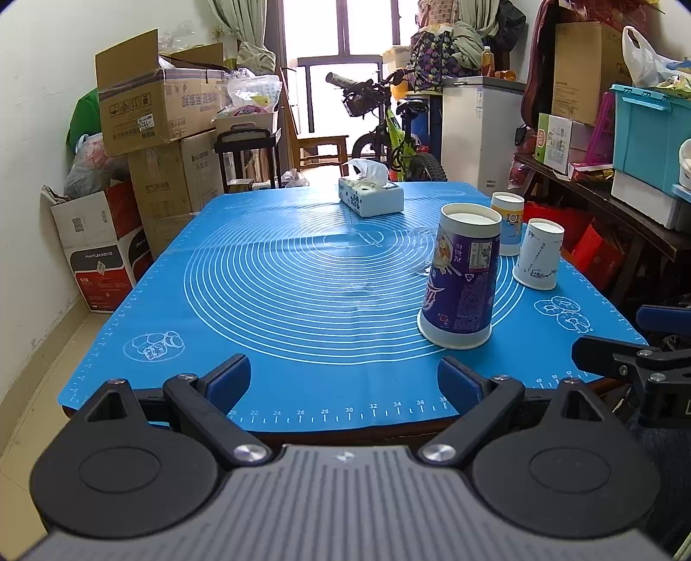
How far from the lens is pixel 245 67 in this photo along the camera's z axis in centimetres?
153.2

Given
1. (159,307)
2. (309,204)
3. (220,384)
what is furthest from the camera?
(309,204)

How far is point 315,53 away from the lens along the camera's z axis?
101.87 inches

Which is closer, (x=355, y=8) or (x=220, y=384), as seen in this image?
(x=220, y=384)

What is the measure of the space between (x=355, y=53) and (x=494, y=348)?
331.1 cm

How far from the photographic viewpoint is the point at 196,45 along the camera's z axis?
1360 mm

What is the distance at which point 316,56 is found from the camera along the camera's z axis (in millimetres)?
2596

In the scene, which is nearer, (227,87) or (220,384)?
(220,384)

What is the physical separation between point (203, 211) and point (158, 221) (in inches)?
16.66

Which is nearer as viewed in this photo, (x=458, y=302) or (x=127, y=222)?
(x=458, y=302)

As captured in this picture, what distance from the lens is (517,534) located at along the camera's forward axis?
0.035m

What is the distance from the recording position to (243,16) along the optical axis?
137.2 centimetres

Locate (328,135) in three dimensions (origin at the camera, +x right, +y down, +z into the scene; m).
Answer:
(-0.125, -0.993, 2.022)

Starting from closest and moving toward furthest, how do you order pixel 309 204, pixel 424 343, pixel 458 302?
pixel 458 302, pixel 424 343, pixel 309 204

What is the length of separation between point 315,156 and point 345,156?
1020 millimetres

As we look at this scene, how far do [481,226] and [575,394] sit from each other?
0.188m

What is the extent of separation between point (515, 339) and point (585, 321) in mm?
112

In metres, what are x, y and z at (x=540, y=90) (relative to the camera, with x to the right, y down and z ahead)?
(0.836, -0.831, 1.028)

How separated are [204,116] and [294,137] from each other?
46.70 inches

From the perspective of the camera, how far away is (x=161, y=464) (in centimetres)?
4.9

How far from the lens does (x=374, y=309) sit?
0.356m

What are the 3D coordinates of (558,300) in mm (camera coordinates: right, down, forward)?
(270, 23, 348)

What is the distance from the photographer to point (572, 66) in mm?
771
